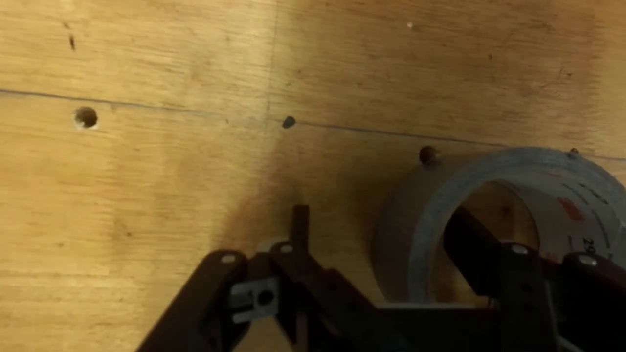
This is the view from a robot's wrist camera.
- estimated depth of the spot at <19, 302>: 156 millimetres
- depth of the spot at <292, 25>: 170 millimetres
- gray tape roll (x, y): <416, 232>
